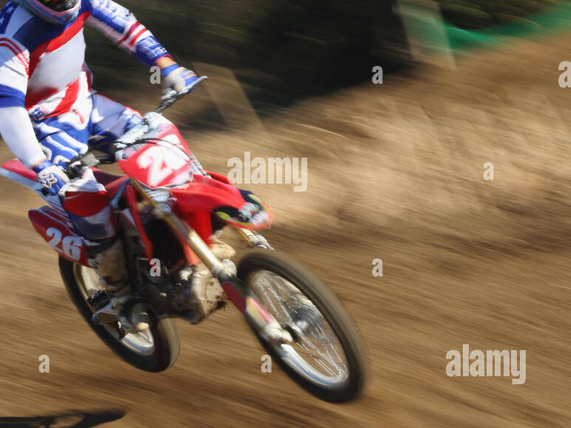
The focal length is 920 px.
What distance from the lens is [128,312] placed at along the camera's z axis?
5.59m

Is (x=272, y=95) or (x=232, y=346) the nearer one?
(x=232, y=346)

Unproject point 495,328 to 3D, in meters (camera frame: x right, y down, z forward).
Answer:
(1.41, 0.77, 6.16)

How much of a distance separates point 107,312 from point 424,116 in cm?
443

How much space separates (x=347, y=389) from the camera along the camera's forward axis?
15.8 feet

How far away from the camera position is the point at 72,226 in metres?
5.71

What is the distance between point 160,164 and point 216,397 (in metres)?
1.79

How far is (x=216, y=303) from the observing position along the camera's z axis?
5.13 meters

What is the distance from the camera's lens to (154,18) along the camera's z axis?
13.4 metres

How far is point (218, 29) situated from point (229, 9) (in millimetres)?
311

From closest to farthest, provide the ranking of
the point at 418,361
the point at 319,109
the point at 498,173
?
1. the point at 418,361
2. the point at 498,173
3. the point at 319,109

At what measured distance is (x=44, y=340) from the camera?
22.9 ft

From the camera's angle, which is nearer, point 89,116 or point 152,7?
point 89,116

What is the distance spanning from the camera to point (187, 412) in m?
5.85

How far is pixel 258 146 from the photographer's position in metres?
9.80

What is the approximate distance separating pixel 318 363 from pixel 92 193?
5.41ft

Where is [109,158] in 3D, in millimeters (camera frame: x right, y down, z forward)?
(-1047, -332, 5411)

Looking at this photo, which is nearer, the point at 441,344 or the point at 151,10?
the point at 441,344

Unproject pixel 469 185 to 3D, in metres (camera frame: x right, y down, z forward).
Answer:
(1.61, -0.25, 8.04)

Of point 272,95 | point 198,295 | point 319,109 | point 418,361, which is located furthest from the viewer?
point 272,95

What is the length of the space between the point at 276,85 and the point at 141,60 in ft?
20.7

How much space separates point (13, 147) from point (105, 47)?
8.69 m

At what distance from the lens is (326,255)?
758 cm
